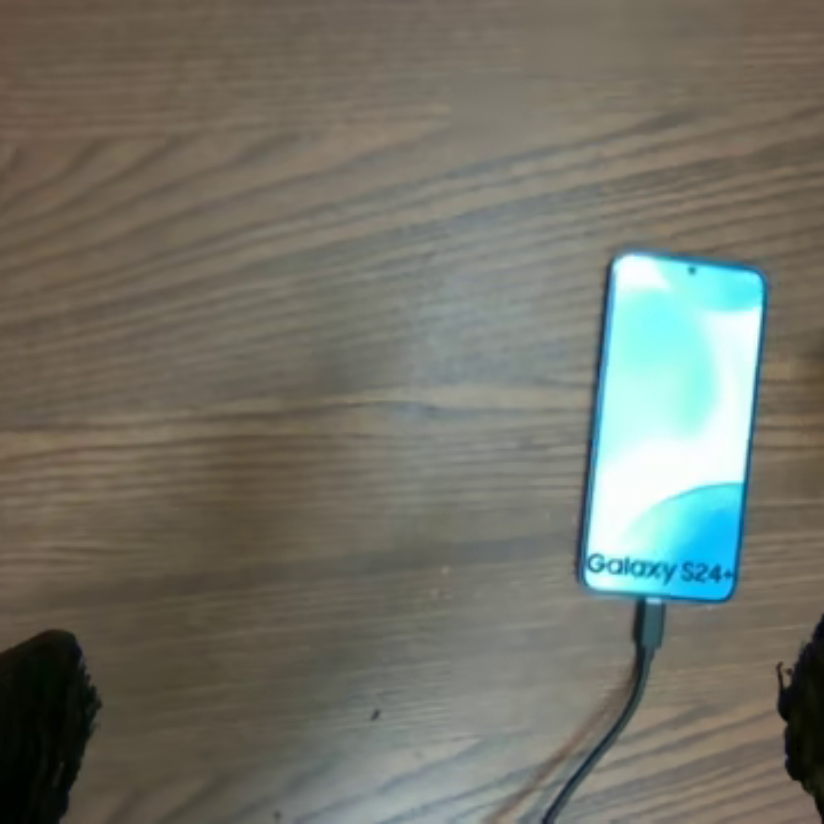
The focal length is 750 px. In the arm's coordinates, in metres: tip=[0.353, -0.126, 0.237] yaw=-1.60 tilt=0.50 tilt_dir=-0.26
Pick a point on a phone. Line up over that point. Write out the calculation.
Phone: at (687, 305)
Where the gripper would land: (381, 501)
Gap right in the picture ≈ 0.139 m
Gap up in the picture ≈ 0.092 m
Picture right, in the arm's axes = (cos(yaw), sin(yaw)) = (cos(-1.60), sin(-1.60)) = (-0.029, -1.000)
Picture up, in the arm's axes = (-sin(yaw), cos(yaw)) = (1.000, -0.029)
Move = gap right × picture right + gap up × picture up = 0.139 × (-0.029, -1.000) + 0.092 × (1.000, -0.029) = (0.088, -0.142) m
Goal = tip + move = (0.353, -0.126) + (0.088, -0.142) = (0.441, -0.268) m
Length of the move = √(0.088² + (-0.142)²) = 0.167 m
Already lined up (within 0.02 m)? 0.167 ≥ 0.02, so no
